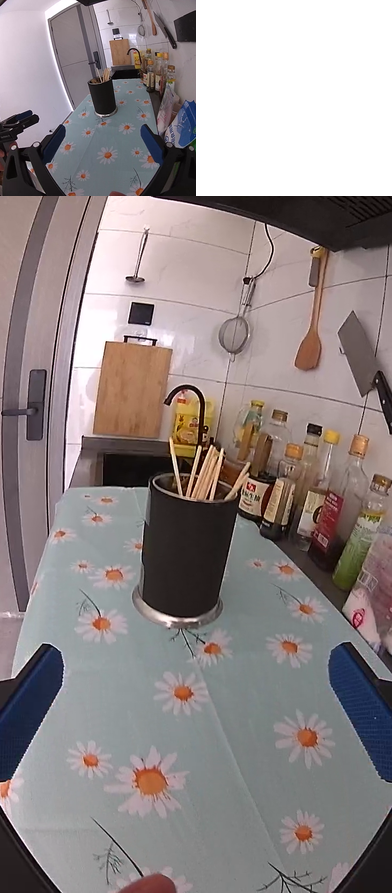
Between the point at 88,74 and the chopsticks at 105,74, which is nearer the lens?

chopsticks at 105,74

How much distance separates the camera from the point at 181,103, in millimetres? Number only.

254

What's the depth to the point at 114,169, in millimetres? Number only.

201

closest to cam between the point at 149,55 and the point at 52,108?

point at 149,55

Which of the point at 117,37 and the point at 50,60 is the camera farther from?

point at 50,60

